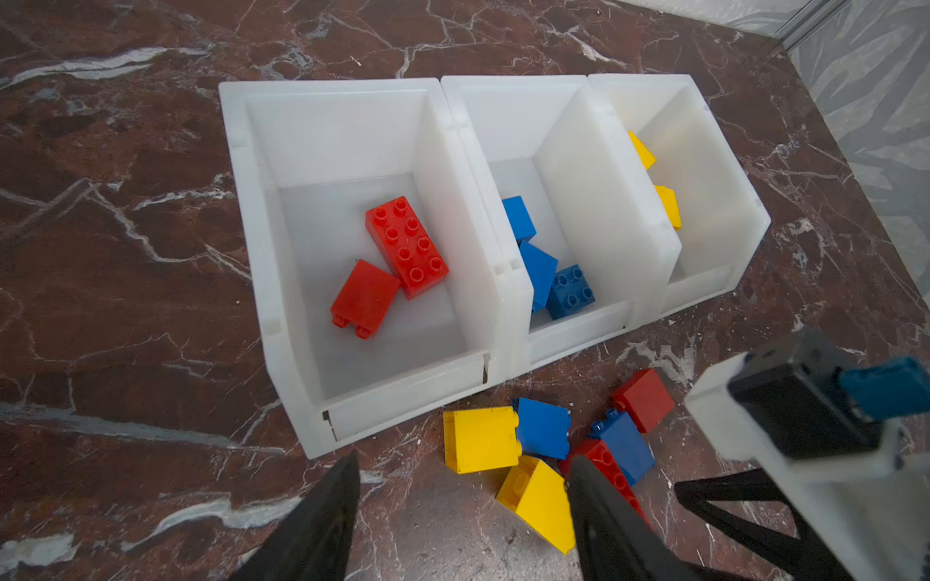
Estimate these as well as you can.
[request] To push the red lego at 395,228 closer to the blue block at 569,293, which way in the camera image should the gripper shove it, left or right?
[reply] right
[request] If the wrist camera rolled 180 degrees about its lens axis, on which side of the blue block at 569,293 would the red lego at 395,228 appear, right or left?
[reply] right
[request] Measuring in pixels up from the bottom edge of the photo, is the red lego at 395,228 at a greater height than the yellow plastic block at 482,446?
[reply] yes
